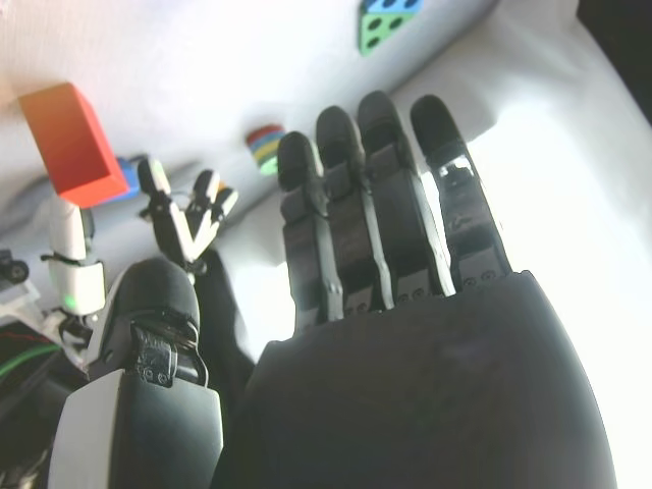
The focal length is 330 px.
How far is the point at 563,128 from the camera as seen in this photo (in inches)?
12.44

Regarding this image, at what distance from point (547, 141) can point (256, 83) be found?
0.909 ft

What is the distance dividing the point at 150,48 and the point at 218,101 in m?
0.08

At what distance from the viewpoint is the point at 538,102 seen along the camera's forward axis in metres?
0.32

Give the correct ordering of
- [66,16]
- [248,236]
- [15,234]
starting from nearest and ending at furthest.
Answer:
[66,16]
[15,234]
[248,236]

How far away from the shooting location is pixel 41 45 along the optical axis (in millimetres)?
152

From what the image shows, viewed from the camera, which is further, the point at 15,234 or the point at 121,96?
the point at 15,234

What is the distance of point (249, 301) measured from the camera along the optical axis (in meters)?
0.67

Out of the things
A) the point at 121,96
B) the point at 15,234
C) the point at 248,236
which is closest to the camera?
the point at 121,96

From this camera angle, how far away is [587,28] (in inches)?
10.76

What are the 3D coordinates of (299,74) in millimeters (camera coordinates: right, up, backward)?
(-41, 154, -279)

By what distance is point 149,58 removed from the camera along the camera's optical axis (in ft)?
0.63

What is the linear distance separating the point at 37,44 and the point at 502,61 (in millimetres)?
356

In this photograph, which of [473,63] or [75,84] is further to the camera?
[473,63]

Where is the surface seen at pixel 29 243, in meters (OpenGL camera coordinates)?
(-0.316, 0.016, -0.325)

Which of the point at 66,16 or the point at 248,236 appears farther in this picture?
the point at 248,236

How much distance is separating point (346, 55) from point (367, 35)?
0.03m

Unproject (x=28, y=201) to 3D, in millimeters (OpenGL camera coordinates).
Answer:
(-252, 46, -258)

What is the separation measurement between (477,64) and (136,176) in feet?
1.14

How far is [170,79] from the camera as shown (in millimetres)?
216

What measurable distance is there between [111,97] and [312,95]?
171mm

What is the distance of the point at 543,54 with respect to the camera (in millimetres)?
297

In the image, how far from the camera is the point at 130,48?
0.587ft
